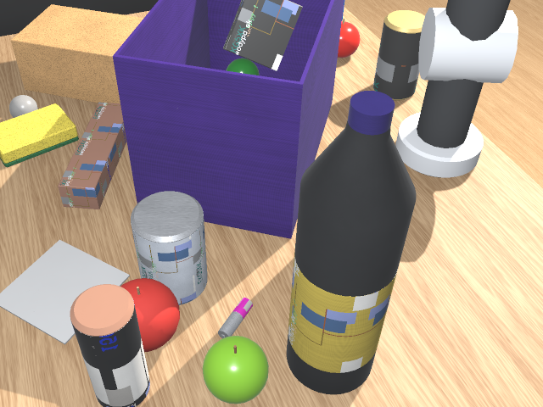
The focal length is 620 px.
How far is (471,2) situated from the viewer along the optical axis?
69.4 centimetres

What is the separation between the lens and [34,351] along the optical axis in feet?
2.061

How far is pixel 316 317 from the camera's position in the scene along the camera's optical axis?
53.1 centimetres

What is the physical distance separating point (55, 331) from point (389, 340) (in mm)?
351

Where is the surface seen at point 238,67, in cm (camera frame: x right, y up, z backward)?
(-4.0, 16.8, -76.0)

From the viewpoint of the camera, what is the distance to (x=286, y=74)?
94.5 centimetres

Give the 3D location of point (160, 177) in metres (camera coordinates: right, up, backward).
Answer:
(-0.133, 0.031, -0.735)

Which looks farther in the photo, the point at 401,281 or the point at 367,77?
the point at 367,77

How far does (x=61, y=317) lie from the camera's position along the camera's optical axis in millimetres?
657

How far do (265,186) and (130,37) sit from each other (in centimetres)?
22.0

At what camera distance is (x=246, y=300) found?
667mm

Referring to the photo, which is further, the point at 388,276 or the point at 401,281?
the point at 401,281

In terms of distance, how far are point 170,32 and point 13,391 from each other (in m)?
0.454

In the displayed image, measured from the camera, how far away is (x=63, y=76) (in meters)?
0.930

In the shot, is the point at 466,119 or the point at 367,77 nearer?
the point at 466,119

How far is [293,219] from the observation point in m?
0.734

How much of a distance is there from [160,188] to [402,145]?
1.099ft

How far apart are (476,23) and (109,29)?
0.537 m

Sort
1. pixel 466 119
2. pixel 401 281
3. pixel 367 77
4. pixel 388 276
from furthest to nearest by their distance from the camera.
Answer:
1. pixel 367 77
2. pixel 466 119
3. pixel 401 281
4. pixel 388 276

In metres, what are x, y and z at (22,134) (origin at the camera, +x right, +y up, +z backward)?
(-0.346, 0.096, -0.845)

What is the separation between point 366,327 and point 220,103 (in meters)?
0.271

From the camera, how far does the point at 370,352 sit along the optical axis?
57.5cm

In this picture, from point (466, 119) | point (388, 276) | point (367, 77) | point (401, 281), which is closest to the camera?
point (388, 276)
